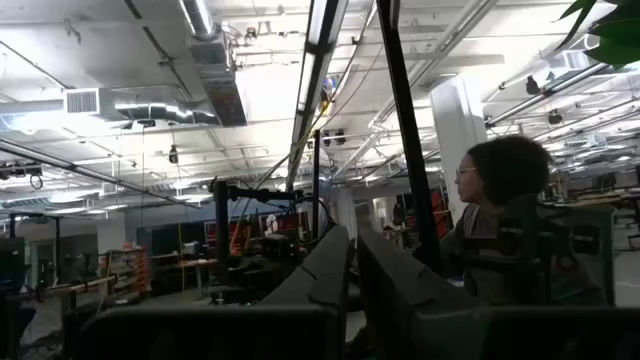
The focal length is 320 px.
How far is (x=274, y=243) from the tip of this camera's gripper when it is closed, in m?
0.528

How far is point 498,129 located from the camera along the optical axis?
446.9cm

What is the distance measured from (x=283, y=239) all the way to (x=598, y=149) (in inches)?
204.46

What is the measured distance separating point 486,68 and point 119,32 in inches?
131.29

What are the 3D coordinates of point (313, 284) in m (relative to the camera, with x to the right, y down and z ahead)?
(-0.002, 0.021, 0.066)

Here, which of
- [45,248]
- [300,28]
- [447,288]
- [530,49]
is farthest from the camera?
[45,248]

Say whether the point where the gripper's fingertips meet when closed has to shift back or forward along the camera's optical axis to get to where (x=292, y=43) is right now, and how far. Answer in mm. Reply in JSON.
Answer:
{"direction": "forward", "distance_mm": 2584}

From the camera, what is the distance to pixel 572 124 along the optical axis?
4.202m

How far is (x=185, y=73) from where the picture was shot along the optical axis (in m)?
2.952

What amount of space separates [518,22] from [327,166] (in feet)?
9.033

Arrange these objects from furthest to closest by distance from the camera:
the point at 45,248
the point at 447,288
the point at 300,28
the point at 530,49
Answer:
the point at 45,248, the point at 530,49, the point at 300,28, the point at 447,288

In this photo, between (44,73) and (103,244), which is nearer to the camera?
(44,73)

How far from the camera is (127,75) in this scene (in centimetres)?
286.3

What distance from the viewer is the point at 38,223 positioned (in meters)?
3.985

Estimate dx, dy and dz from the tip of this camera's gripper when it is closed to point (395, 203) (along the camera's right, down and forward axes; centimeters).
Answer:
(100.7, 26.7, 442.4)

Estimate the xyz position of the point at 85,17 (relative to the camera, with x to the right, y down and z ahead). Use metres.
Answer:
(-1.657, -1.156, 2.235)

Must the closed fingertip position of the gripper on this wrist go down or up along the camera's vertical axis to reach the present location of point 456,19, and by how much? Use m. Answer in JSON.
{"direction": "up", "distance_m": 1.323}

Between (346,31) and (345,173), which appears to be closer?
(346,31)

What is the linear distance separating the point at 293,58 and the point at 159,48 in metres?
1.106

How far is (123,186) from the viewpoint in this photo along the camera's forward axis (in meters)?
4.685

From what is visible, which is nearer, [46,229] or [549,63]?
[549,63]

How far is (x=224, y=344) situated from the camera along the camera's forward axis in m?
0.036

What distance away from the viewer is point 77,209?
4423mm

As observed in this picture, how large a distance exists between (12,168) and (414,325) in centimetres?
540.7

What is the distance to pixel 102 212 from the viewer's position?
448.8 cm

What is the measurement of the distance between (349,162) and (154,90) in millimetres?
2582

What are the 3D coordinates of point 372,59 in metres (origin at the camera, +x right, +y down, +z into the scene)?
(0.461, -1.146, 2.995)
